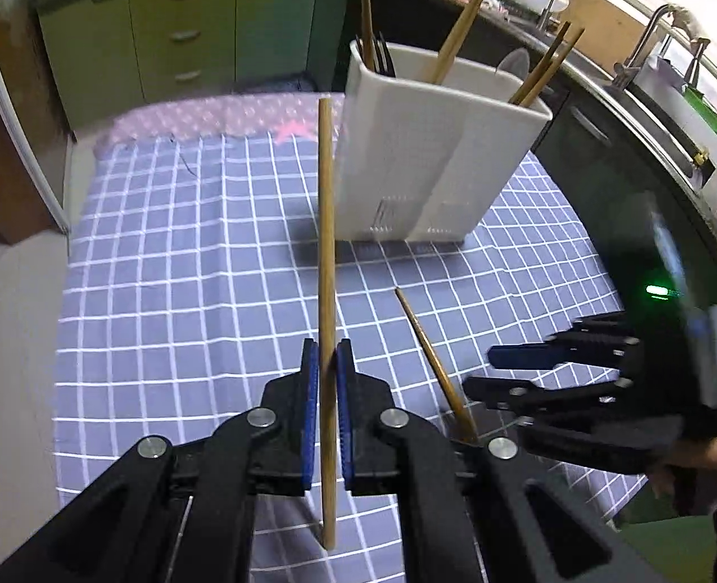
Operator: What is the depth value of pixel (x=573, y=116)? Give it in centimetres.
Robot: 65.1 centimetres
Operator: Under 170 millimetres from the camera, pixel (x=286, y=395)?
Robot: yes
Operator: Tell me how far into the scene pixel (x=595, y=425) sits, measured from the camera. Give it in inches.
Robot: 5.0 inches
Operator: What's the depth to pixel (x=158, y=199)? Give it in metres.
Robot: 0.283 metres
